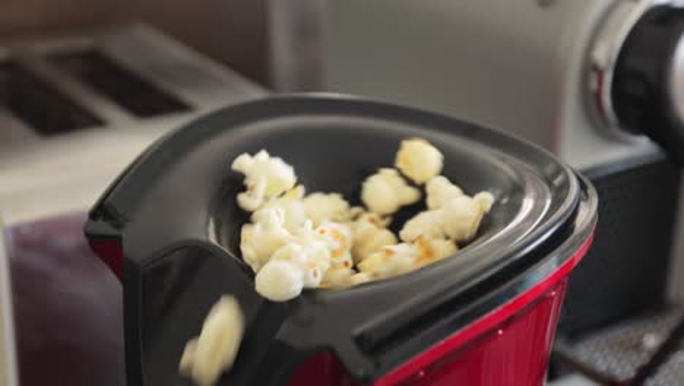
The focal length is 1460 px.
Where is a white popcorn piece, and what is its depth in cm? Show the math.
Position in the image: (266, 173)
Endpoints: (234, 160), (294, 184)
Size in pixels = √((294 − 234)² + (184 − 160)²) = 65 px
Physical size ≈ 2.5 cm
Distance = focal length × physical size / size in pixels = 1460 × 2.5 / 65 = 56.2 cm
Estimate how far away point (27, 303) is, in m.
0.711
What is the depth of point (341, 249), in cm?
53.2
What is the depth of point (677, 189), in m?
0.733
